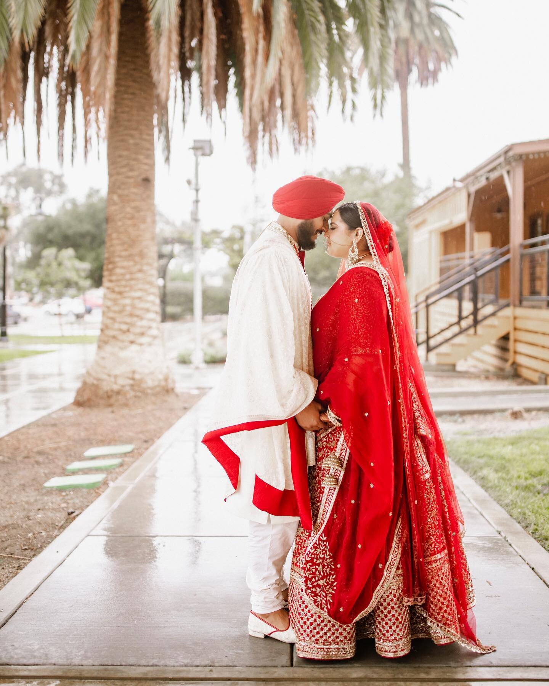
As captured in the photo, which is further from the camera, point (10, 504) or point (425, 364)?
point (425, 364)

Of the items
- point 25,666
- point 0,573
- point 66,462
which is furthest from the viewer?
point 66,462

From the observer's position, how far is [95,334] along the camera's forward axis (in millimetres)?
26359

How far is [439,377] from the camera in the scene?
38.9 ft

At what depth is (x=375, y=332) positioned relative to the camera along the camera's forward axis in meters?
2.68

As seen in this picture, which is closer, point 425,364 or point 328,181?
point 328,181

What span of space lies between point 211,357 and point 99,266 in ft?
69.2

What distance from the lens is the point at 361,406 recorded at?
2.66m

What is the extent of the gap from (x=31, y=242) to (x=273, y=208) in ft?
119

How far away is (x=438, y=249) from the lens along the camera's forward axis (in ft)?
66.9

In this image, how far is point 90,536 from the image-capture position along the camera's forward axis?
4023 millimetres

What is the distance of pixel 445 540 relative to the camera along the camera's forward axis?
108 inches

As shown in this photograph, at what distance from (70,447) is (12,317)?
2928 centimetres

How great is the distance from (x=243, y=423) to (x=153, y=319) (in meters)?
6.43

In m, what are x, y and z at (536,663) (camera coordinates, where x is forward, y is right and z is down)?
(2.57, 1.08, 1.32)

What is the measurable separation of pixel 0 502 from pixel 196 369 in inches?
342

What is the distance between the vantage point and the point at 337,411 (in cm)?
268

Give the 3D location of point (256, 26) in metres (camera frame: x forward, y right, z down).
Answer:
(7.72, -0.23, -3.91)

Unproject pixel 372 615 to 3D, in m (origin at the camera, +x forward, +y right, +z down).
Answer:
(2.81, 0.44, 1.22)

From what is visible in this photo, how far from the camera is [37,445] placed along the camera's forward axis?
266 inches

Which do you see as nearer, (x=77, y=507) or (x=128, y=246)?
(x=77, y=507)

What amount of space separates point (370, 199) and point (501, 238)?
1452 centimetres

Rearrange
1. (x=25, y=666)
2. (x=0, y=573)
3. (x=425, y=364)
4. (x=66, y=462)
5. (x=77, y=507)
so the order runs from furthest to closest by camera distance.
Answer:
(x=425, y=364) → (x=66, y=462) → (x=77, y=507) → (x=0, y=573) → (x=25, y=666)
